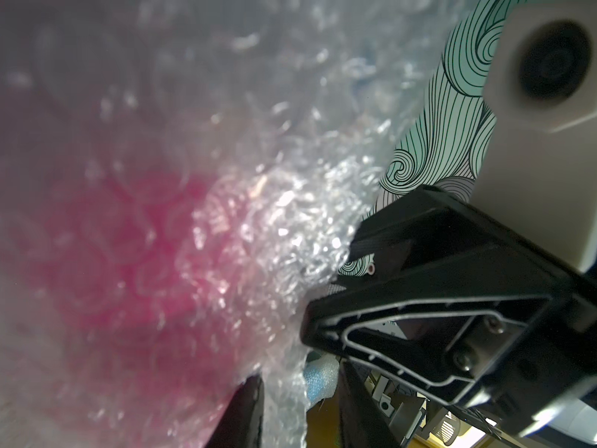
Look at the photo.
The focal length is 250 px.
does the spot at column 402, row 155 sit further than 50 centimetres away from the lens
yes
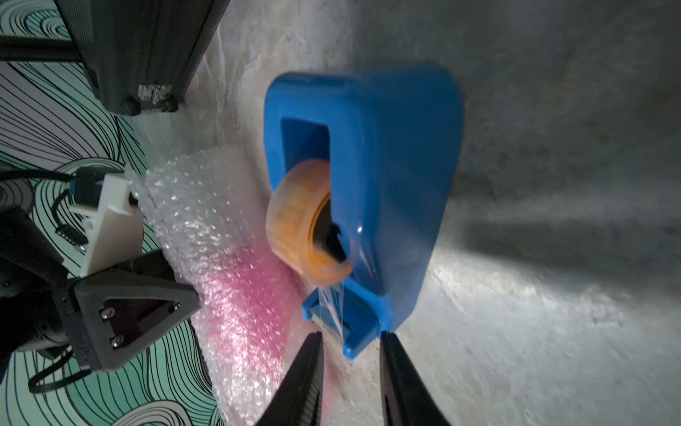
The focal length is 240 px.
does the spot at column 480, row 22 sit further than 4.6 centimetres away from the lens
yes
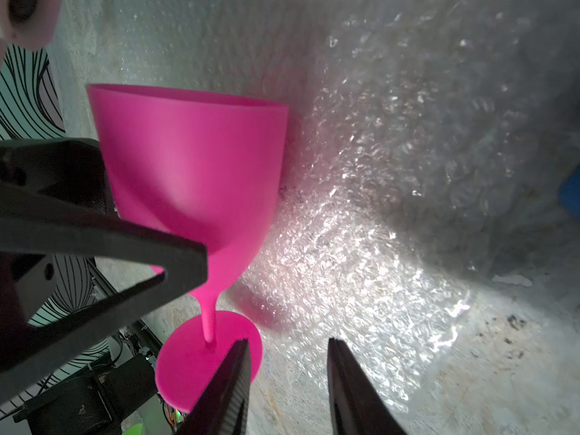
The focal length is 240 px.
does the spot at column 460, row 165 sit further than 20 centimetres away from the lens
no
